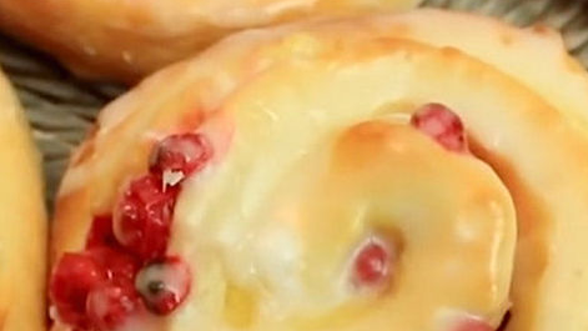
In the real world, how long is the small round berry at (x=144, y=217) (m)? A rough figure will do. 0.01 meters
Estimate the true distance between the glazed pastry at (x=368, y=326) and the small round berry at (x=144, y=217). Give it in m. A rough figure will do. 0.03 meters
